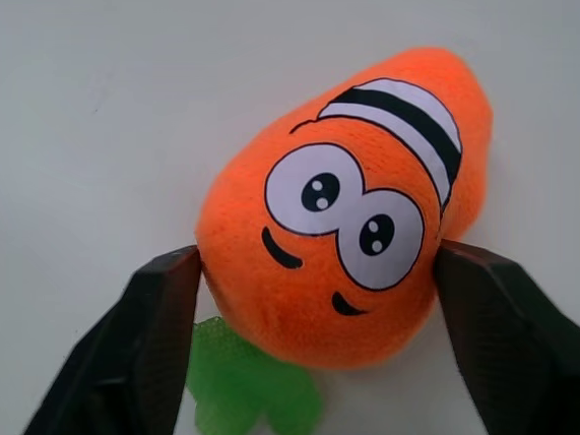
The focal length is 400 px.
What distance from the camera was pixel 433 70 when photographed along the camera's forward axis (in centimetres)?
10.6

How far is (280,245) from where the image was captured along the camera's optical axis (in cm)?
9.0

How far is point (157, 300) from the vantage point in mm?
71

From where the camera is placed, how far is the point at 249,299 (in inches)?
3.62

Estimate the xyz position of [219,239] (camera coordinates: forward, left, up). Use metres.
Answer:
(0.094, 0.016, -0.005)

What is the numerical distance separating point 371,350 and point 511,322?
0.036m

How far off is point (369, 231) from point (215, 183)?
41mm

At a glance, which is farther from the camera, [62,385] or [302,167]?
[302,167]

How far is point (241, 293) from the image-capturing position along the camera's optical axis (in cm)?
9.2

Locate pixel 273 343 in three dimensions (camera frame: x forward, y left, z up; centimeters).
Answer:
(9.4, 0.4, -2.9)

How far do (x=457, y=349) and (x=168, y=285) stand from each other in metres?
0.063

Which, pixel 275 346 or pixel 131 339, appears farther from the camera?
pixel 275 346

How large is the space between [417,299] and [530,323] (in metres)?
0.033

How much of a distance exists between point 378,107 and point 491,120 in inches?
1.57

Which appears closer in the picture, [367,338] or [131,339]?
[131,339]

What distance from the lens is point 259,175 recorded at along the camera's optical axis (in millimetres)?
95

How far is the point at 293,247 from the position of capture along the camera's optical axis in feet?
0.293

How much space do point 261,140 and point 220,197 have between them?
0.063 feet

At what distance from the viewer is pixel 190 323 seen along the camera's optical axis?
0.085 m

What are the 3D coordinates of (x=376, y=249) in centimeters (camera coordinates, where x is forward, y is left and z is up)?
(9.0, -1.9, -0.7)

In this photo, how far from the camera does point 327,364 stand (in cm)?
9.7
